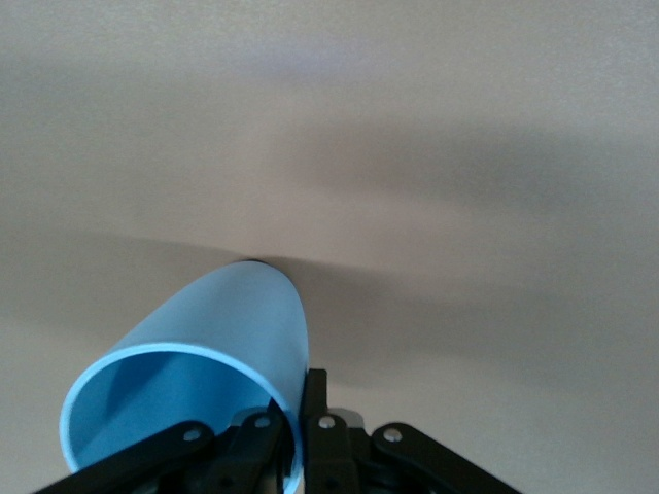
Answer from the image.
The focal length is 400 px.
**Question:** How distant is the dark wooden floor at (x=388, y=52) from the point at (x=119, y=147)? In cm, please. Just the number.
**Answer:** No dark wooden floor visible.

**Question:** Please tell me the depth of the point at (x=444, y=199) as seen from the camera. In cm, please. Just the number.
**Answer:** 19.9

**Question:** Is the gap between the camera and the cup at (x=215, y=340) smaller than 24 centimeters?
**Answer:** Yes.

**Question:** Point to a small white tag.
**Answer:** No small white tag in this image.

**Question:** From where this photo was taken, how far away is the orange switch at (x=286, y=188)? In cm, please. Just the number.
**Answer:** No orange switch visible.

